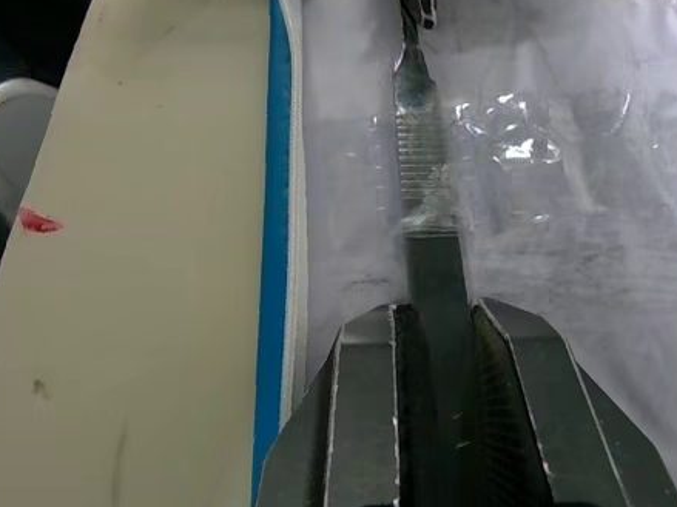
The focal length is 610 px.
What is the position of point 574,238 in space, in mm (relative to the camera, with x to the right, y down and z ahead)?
(45, -3, 112)

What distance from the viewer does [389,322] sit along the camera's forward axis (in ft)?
0.284

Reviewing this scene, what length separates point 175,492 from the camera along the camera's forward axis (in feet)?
0.335

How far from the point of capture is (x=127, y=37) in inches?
6.40

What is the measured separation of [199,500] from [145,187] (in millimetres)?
68

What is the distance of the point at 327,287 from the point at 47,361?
2.20 inches

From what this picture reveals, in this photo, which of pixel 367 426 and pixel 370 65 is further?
pixel 370 65

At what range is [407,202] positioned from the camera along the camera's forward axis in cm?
11.8

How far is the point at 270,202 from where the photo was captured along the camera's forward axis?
0.123 meters

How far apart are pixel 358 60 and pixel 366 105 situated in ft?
0.046

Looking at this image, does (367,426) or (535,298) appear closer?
(367,426)

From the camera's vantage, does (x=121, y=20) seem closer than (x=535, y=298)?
No

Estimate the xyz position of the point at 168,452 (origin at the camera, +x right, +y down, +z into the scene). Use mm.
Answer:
(-30, 35, 106)

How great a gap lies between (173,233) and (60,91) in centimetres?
5.3

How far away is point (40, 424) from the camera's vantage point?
0.363 ft

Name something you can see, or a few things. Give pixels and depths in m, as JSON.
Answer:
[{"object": "flat steel scalpel handle", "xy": [420, 131], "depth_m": 0.127}]

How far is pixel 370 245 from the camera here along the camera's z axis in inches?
4.49

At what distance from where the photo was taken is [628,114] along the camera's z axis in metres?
0.127
